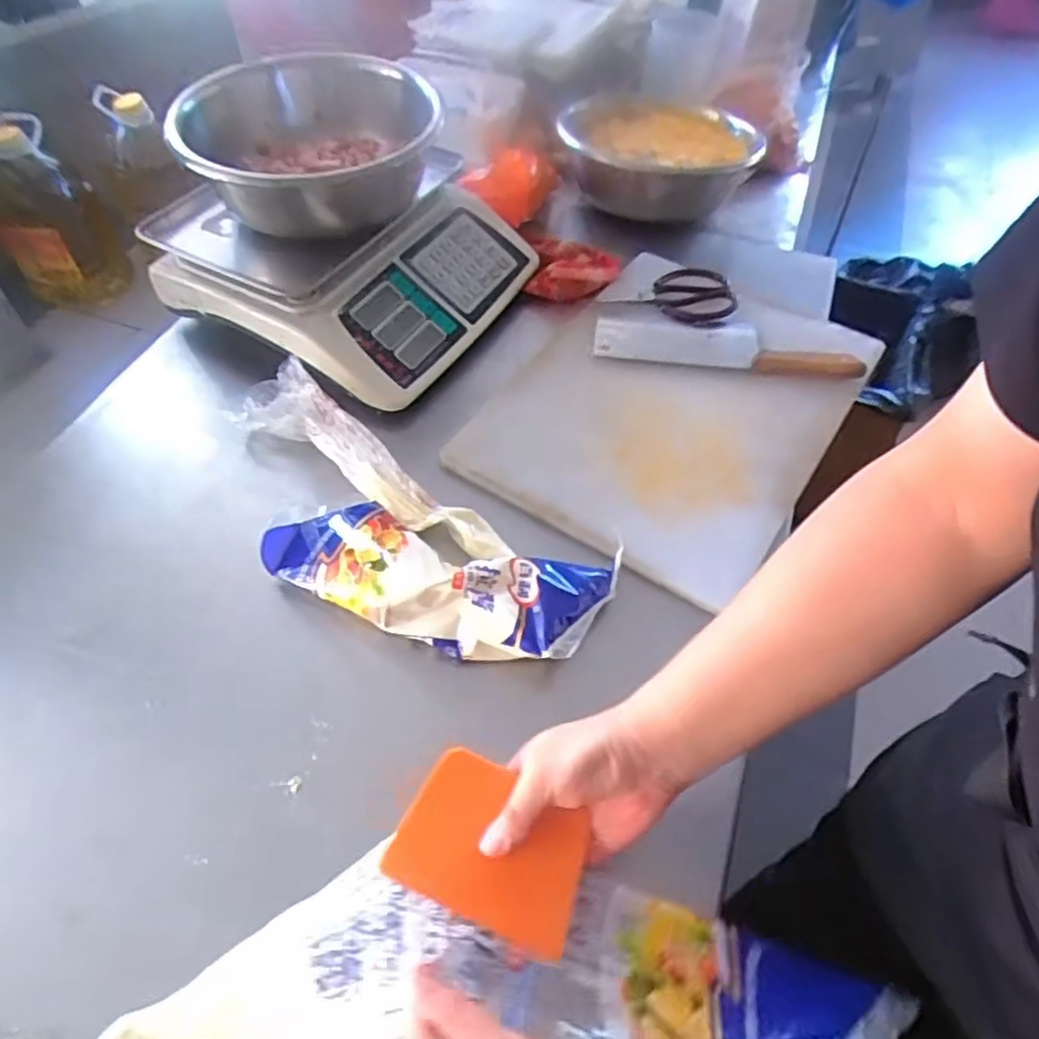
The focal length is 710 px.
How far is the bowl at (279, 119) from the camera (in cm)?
79.9
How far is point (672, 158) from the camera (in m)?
1.00
